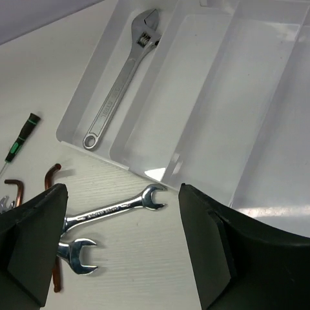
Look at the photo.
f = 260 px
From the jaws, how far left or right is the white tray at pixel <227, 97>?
right: 5.4 in
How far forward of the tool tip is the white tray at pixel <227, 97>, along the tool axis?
7.6 in
